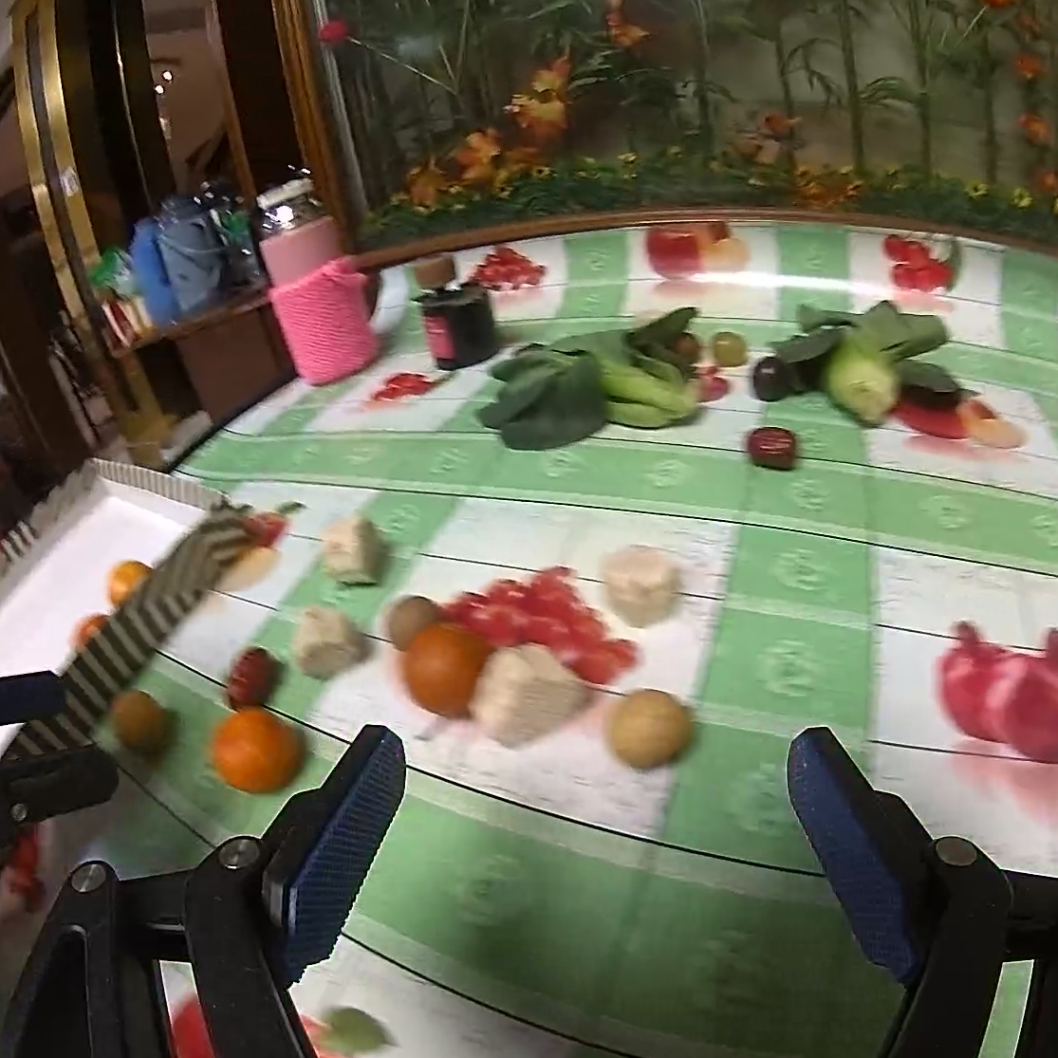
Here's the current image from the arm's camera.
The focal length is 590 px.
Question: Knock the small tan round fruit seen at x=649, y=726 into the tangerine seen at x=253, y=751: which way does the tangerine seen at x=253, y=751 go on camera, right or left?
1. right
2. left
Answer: 2.

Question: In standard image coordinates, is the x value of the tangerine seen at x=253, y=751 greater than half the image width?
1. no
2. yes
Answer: 1.

